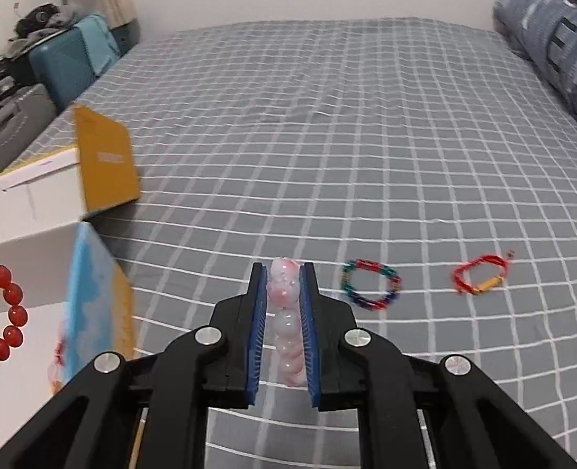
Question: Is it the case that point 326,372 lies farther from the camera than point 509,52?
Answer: No

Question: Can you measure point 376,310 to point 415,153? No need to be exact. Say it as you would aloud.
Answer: Thirty-one centimetres

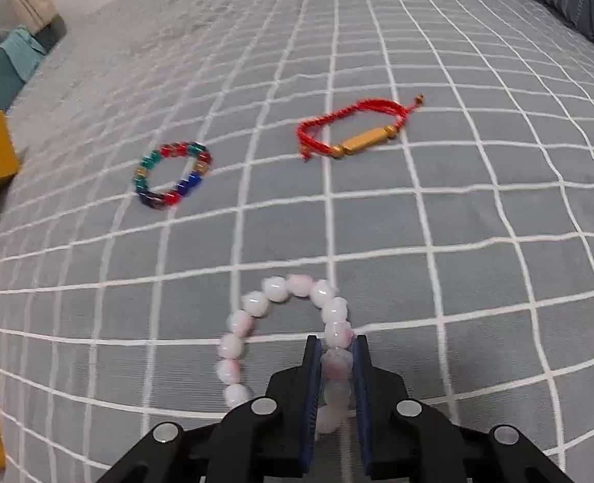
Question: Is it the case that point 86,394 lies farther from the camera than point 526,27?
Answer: No

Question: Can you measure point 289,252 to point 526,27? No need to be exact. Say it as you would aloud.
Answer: Forty-eight centimetres

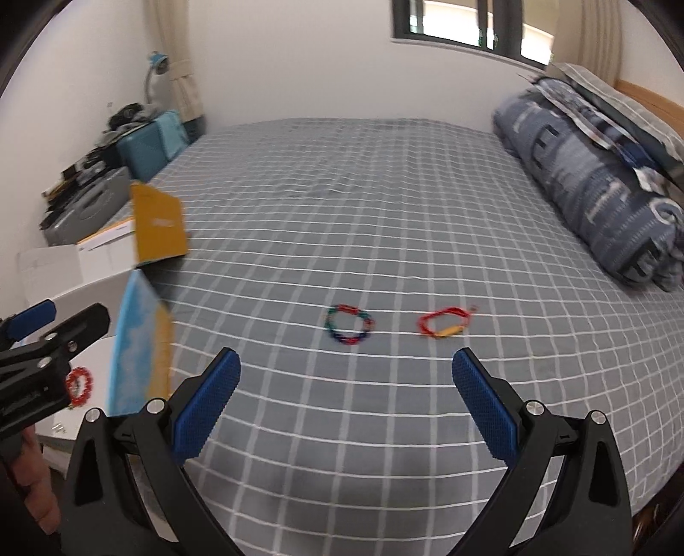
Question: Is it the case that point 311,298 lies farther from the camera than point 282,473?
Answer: Yes

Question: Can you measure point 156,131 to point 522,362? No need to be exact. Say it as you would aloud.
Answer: One hundred forty-two centimetres

